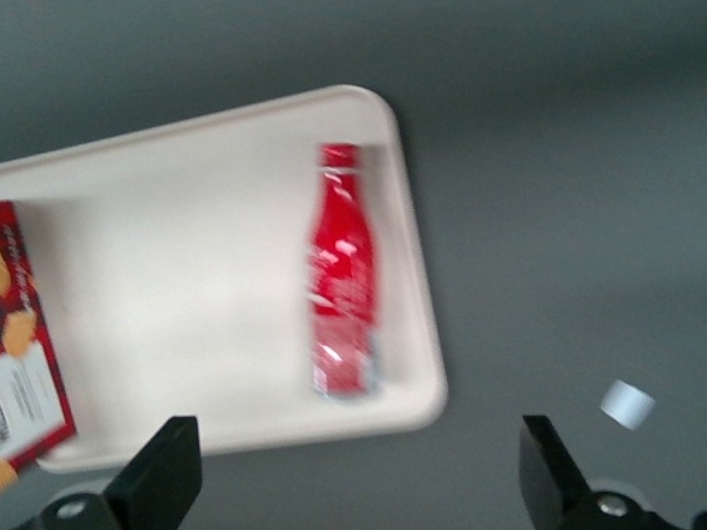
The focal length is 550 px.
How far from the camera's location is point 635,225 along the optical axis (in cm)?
38.8

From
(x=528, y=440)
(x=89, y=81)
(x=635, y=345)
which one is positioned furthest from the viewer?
(x=89, y=81)

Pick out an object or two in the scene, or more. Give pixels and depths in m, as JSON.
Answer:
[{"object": "coke bottle", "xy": [342, 274], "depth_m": 0.400}, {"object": "tray", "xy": [184, 297], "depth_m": 0.465}]

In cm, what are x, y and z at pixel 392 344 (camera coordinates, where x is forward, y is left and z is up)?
(43.8, -3.2, -6.3)

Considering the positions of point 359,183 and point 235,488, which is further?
point 235,488

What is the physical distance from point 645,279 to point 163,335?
0.389 metres

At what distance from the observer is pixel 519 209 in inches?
15.86

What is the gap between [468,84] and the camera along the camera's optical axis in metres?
0.395

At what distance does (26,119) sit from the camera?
461 millimetres

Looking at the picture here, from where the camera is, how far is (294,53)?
41.5 cm

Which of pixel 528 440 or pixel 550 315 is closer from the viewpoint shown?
pixel 528 440

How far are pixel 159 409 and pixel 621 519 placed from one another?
0.449 meters

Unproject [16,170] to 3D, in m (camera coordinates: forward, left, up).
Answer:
(0.468, 0.281, 0.080)

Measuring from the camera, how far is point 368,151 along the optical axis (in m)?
0.419

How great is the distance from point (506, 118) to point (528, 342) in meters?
0.172

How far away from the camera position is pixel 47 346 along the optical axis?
18.65 inches

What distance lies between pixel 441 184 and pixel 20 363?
359 mm

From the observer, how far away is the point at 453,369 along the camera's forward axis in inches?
17.00
